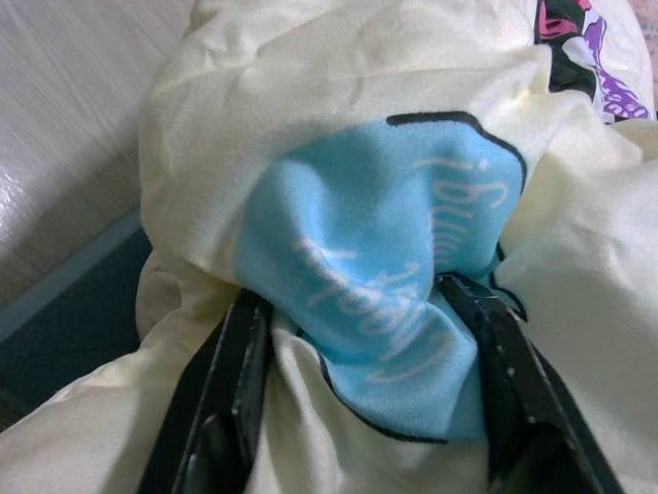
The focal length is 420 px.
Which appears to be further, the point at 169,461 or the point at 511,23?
the point at 511,23

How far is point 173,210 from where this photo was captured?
3.56 inches

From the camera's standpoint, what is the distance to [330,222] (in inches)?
3.12

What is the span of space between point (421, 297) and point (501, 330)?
0.017 m

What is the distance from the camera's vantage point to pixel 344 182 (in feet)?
0.257

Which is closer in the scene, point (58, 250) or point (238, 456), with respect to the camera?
point (238, 456)

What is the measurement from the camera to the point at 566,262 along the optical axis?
9.3 centimetres

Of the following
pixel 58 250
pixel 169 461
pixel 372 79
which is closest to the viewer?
pixel 169 461

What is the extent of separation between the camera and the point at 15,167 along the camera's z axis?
46.2cm

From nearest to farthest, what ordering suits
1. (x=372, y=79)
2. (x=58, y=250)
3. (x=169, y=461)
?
(x=169, y=461)
(x=372, y=79)
(x=58, y=250)

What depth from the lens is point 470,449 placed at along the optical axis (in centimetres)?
8.0

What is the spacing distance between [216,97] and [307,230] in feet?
0.131

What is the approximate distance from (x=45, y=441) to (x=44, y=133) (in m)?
0.517

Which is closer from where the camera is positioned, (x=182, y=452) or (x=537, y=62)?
(x=182, y=452)

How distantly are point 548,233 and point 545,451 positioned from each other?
0.162 feet

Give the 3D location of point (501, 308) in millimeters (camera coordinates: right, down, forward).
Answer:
(36, 13, 88)

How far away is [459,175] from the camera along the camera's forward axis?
0.080 meters

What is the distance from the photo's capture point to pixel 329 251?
0.079 m

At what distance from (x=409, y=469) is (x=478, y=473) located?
0.013 meters

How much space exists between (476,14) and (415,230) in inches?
2.59

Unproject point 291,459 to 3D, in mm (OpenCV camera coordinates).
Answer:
(-7, 40, 79)

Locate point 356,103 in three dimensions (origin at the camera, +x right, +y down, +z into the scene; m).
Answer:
(0.005, -0.027, 0.079)

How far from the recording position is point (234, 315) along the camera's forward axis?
85mm
